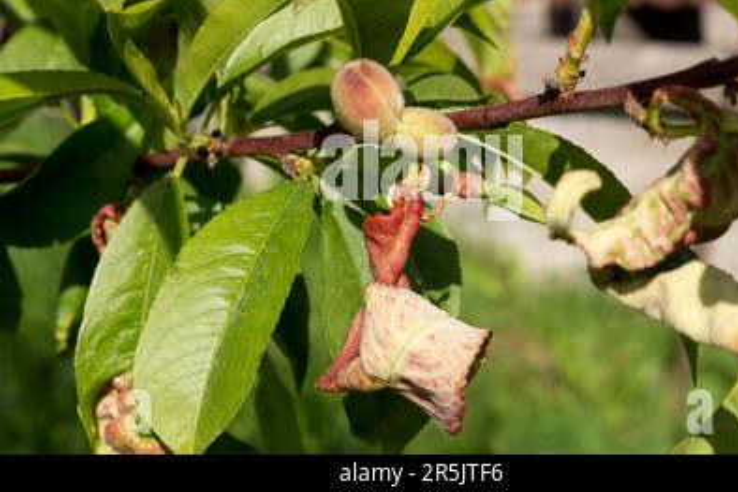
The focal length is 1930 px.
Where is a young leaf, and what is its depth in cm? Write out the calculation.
Pixel: (220, 315)
Edge pixels: (162, 438), (289, 182)
Size in the image = sqrt((289 - 162)^2 + (438 - 182)^2) = 286 px
True size: about 8.6 cm
Distance = focal length * true size / size in the image = 1930 * 8.6 / 286 = 58.0 cm
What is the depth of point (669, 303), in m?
0.507
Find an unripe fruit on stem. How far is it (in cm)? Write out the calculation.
Pixel: (368, 98)
Edge pixels: (347, 64), (388, 135)
Size in the image = sqrt((388 - 347)^2 + (135 - 64)^2) = 82 px
True size: about 2.4 cm
Distance = focal length * true size / size in the image = 1930 * 2.4 / 82 = 56.5 cm
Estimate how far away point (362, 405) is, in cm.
67.8
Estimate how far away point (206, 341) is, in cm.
58.0
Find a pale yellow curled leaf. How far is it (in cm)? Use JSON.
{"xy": [720, 320], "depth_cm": 49.4}
